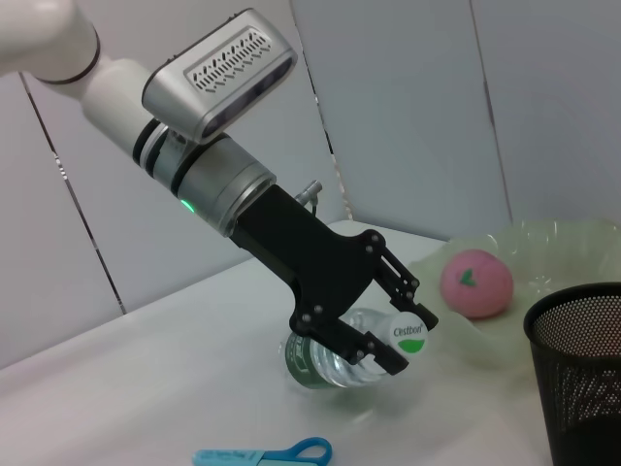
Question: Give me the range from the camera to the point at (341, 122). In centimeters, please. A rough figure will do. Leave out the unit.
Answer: 90

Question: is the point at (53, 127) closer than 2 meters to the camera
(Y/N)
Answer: Y

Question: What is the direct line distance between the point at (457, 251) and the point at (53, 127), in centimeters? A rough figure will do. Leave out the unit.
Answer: 54

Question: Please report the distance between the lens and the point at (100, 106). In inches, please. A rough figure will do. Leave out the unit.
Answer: 15

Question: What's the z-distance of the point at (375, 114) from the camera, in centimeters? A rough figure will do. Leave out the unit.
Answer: 81

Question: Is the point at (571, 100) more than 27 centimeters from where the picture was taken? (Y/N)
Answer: Y

